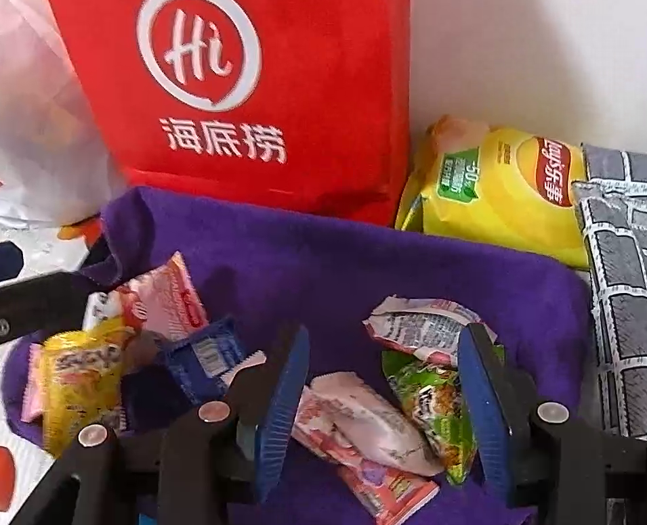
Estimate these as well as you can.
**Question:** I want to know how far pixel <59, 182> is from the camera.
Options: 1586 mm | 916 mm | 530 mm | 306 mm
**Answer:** 306 mm

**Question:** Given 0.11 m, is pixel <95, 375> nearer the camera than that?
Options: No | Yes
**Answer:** No

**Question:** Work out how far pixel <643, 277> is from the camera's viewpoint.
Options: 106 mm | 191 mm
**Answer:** 191 mm

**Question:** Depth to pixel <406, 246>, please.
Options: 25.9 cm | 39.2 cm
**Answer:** 25.9 cm

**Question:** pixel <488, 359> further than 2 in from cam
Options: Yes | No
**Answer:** Yes

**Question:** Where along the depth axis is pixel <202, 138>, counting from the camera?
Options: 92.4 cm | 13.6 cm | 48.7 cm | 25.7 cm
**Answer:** 25.7 cm

